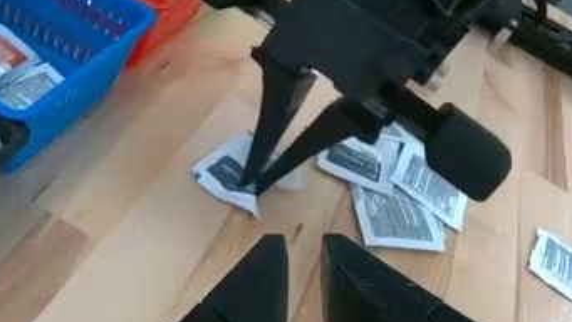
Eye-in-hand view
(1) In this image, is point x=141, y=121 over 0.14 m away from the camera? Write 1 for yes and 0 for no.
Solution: 1
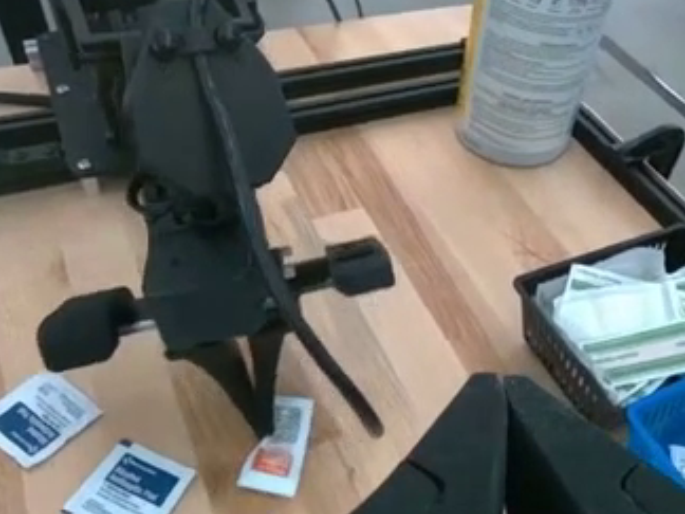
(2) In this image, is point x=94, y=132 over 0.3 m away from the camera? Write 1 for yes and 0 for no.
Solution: 1
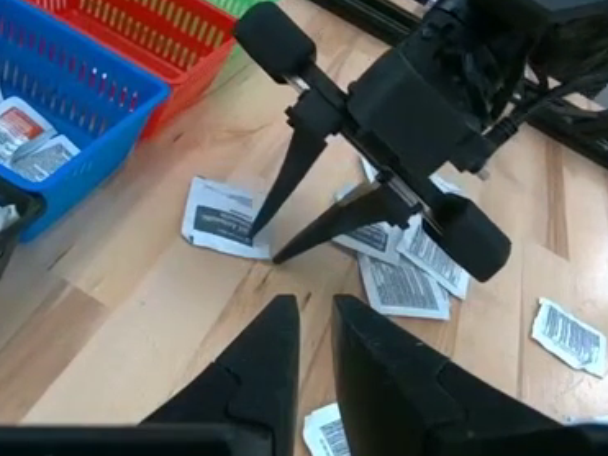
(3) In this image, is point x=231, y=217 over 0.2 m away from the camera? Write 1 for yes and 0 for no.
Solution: 1
